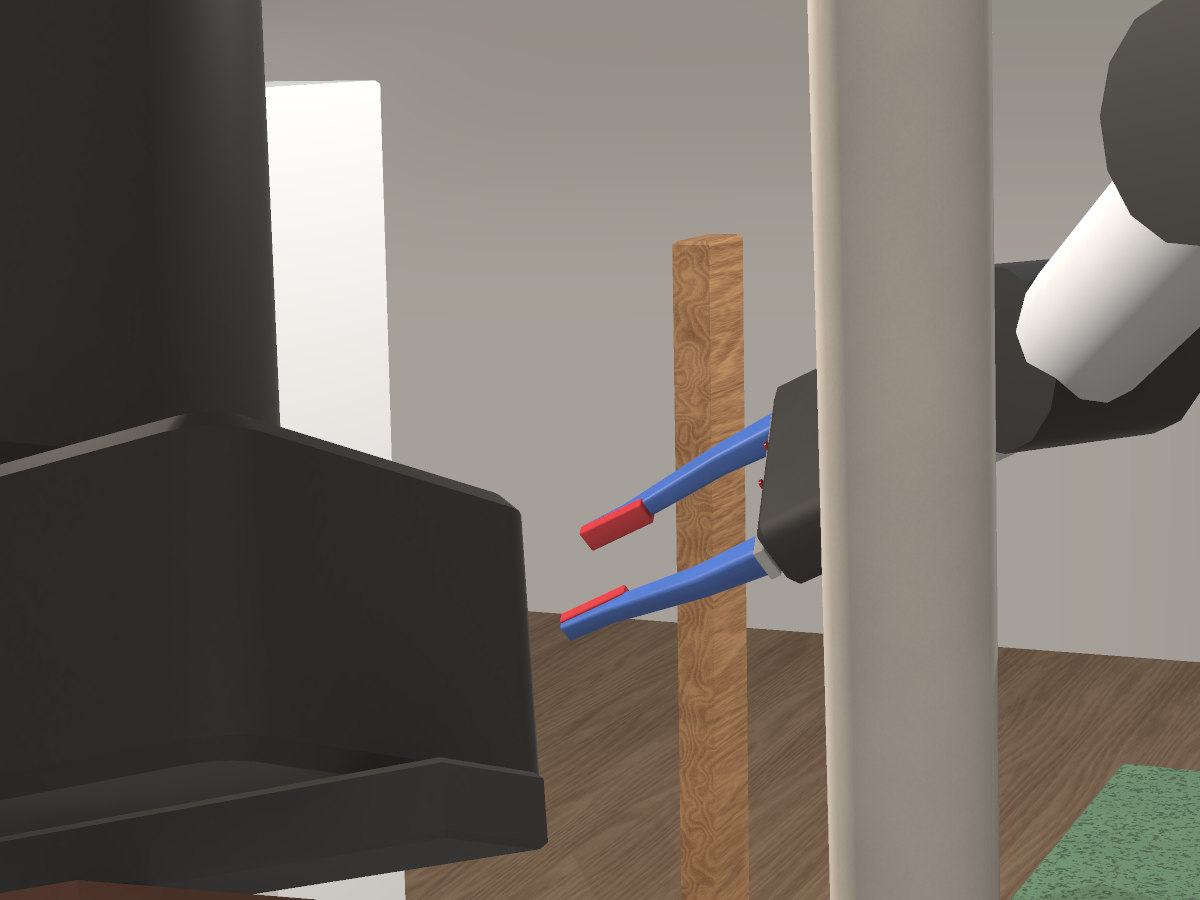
farther target (pixel (168, 717), pixel (694, 611)): Pixel (694, 611).
depth to pixel (21, 572): 8 in.
pixel (607, 802) distance to camera: 181 in.
camera proximity pixel (52, 202) vs pixel (990, 769): Pixel (52, 202).
